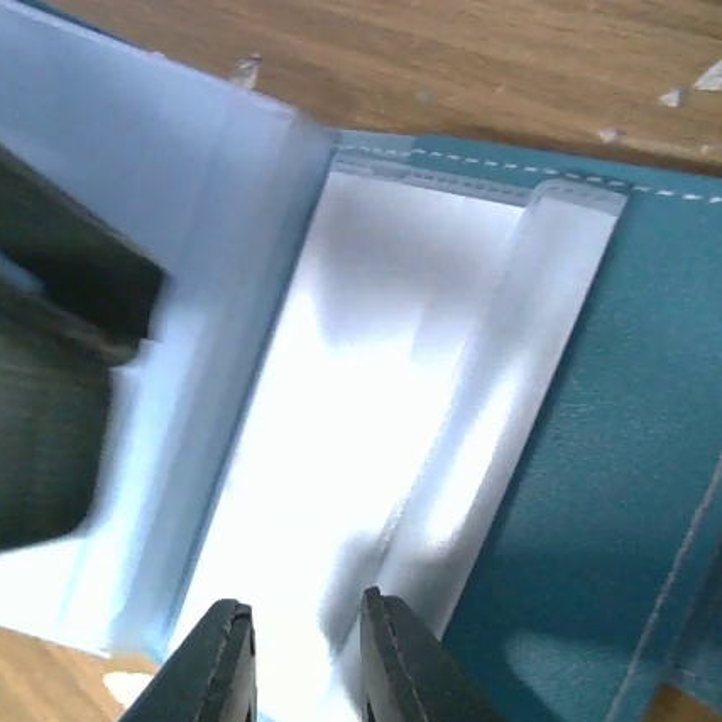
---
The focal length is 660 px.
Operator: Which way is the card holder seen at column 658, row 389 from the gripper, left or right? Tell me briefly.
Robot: Right, judging by the image.
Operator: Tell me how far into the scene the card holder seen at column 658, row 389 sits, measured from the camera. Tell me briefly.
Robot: 8.8 centimetres, roughly.
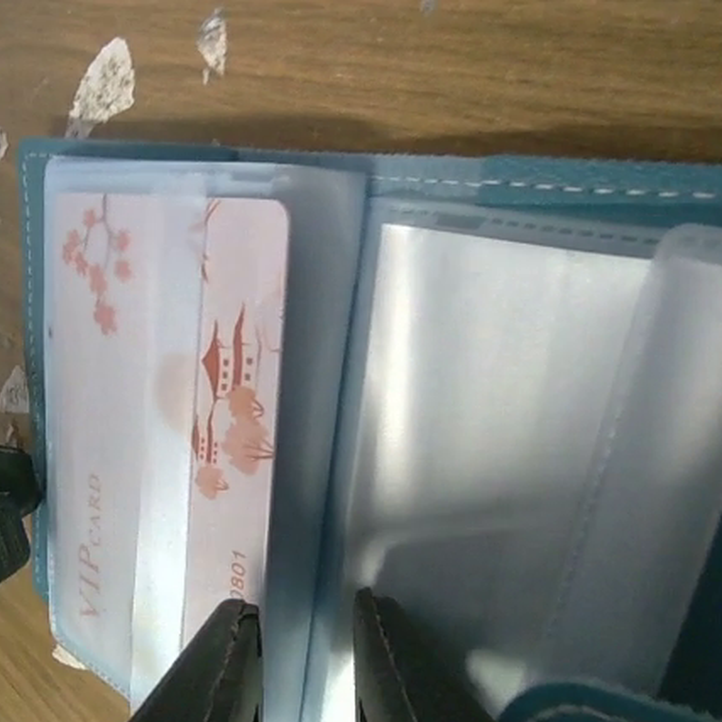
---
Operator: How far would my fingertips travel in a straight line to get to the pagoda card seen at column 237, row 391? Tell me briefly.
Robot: Distance is 3.7 centimetres.
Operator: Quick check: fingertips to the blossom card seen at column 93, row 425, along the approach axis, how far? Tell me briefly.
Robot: About 3.1 centimetres, forward only.
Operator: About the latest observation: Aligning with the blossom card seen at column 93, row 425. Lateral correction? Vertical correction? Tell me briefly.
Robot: Correction is 3.7 centimetres left and 1.8 centimetres up.
